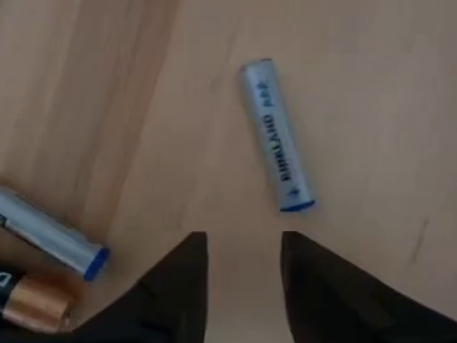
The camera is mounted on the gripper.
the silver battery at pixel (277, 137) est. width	0.011 m.
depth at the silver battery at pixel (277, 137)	0.116 m.
